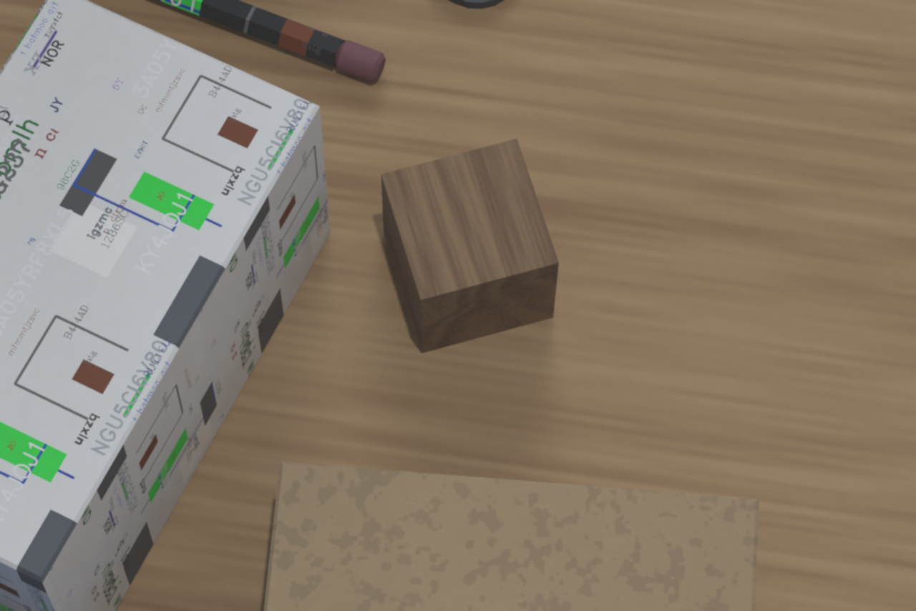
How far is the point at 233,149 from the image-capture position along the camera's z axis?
61.4 centimetres

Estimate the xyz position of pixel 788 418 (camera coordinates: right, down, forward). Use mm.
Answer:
(79, 27, 666)

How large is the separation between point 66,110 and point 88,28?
21mm

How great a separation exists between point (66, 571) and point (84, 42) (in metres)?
0.120

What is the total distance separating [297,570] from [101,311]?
7.2cm

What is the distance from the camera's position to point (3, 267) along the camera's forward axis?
603 millimetres

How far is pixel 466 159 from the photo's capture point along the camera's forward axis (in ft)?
2.148

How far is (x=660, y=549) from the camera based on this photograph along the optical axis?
0.616m

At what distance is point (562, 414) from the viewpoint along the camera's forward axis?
666mm

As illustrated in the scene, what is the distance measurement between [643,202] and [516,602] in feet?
0.401

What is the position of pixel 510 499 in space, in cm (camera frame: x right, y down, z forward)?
(1.2, 4.3, 62.1)

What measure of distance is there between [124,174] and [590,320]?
127 mm

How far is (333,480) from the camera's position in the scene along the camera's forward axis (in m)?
0.622

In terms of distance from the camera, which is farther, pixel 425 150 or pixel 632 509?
pixel 425 150

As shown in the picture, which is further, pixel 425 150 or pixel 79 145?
pixel 425 150

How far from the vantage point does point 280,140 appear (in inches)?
24.22

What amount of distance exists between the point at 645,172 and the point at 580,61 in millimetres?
34

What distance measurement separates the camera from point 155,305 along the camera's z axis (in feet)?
1.968

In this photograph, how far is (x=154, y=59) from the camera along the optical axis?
62.3 centimetres

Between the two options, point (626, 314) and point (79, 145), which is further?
point (626, 314)

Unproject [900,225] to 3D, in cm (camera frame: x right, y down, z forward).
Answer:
(10.9, -2.0, 68.5)
